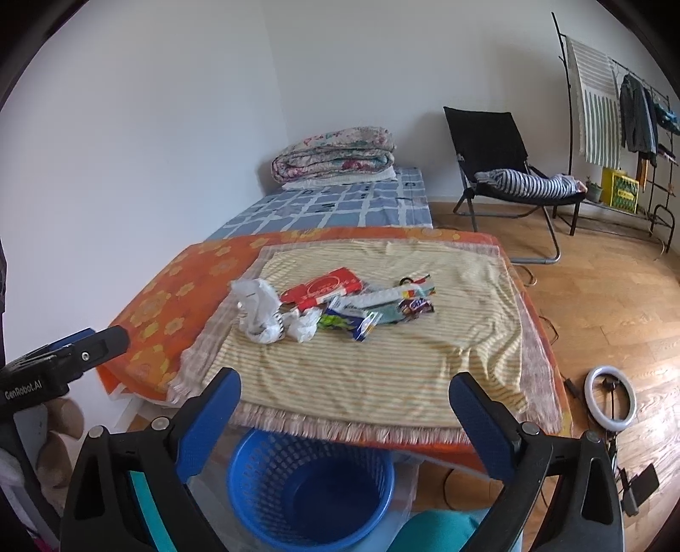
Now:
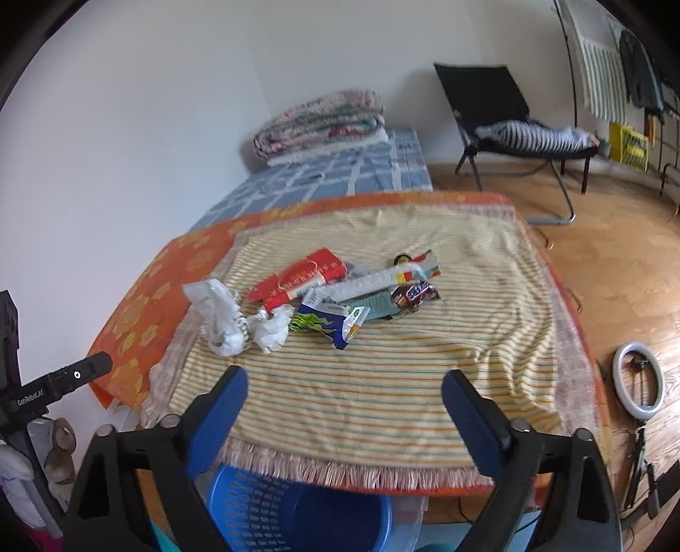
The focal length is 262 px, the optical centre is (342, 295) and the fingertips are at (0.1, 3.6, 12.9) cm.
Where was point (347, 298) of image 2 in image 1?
[364, 306]
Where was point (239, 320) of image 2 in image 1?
[276, 315]
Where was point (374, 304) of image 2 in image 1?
[384, 312]
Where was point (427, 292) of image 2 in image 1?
[425, 305]
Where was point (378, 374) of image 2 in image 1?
[388, 361]
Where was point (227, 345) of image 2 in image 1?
[266, 333]
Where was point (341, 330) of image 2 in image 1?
[360, 327]
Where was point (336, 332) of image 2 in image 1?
[357, 329]
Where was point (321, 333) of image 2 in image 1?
[343, 330]
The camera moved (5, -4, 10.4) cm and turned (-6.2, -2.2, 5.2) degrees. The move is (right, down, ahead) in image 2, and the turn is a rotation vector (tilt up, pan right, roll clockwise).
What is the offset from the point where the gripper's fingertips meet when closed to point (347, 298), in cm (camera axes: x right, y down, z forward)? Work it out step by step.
Same point in image 1: (364, 306)
Lens distortion: small
Corrected for the turn = (364, 306) rotated by (6.2, 2.2, -5.2) degrees = (374, 275)
Shift in x = 374 − 347 = 27 px
Pixels from centre = 374 − 342 = 32 px
Depth = (focal length × move right − pixels from centre × move ahead) / shift = (262 × 5 − 32 × 10.4) / 27 = (1310 − 332.8) / 27 = 977.2 / 27 = 36.2 cm
Right of the camera = (x − centre x) × depth / focal length = (347 − 342) × 36.2 / 262 = 0.7 cm
Down from the camera = (y − centre y) × depth / focal length = (298 − 295) × 36.2 / 262 = 0.4 cm
Offset = (right, down, depth) − fingertips = (0.7, 0.4, 36.2) − (0.1, 3.6, 12.9) = (0.6, -3.2, 23.3) cm
Between the fingers? no
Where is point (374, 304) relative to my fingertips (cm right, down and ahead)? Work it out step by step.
Same point in image 1: (384, 312)
Lens distortion: small
Corrected for the turn = (384, 312) rotated by (6.2, 2.2, -5.2) degrees = (394, 279)
Shift in y = 279 − 304 = -25 px
Pixels from centre = 279 − 295 = -16 px
Depth = (focal length × move down − pixels from centre × move ahead) / shift = (262 × (-4) − (-16) × 10.4) / (-25) = (-1048 − (-166.4)) / (-25) = -881.6 / (-25) = 35.3 cm
Right of the camera = (x − centre x) × depth / focal length = (374 − 342) × 35.3 / 262 = 4.3 cm
Down from the camera = (y − centre y) × depth / focal length = (304 − 295) × 35.3 / 262 = 1.2 cm
Offset = (right, down, depth) − fingertips = (4.3, 1.2, 35.3) − (0.1, 3.6, 12.9) = (4.2, -2.4, 22.4) cm
Between the fingers? no
